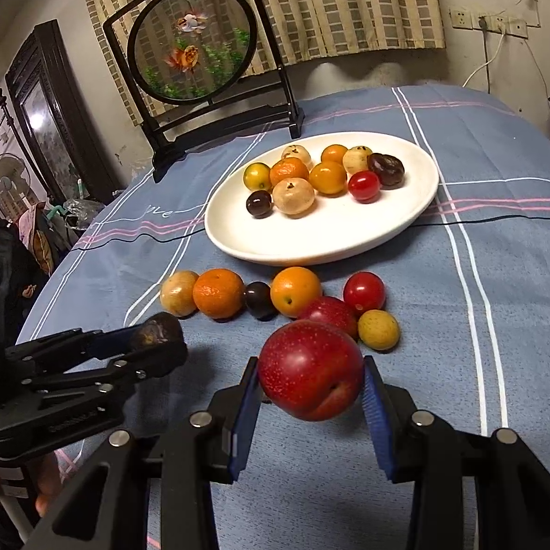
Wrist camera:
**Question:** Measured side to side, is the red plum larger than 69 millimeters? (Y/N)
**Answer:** N

